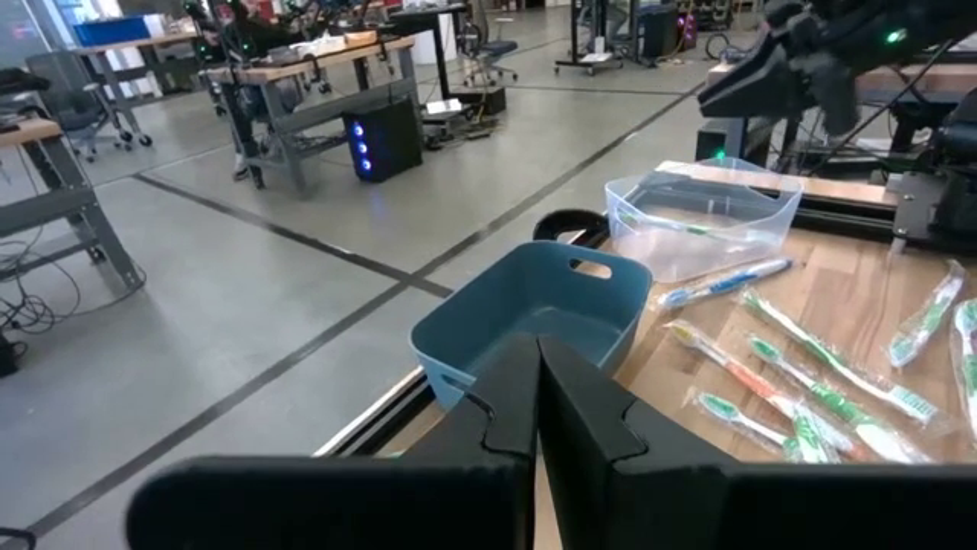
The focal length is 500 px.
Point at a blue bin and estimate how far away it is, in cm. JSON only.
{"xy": [535, 297], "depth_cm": 53.5}
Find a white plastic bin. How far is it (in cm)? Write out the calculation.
Position in the image: (673, 236)
Edge pixels: (613, 238), (802, 187)
Size in pixels = sqrt((802 - 613)^2 + (238 - 187)^2) = 196 px
Real size: about 22.5 cm
Depth = focal length * real size / size in pixels = 500 * 22.5 / 196 = 57.4 cm
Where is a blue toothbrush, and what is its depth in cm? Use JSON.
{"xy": [760, 269], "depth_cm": 55.4}
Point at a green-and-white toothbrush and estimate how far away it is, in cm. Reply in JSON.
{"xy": [883, 440], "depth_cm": 34.4}
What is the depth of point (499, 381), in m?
0.081
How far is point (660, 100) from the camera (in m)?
4.642
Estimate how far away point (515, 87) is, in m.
5.614
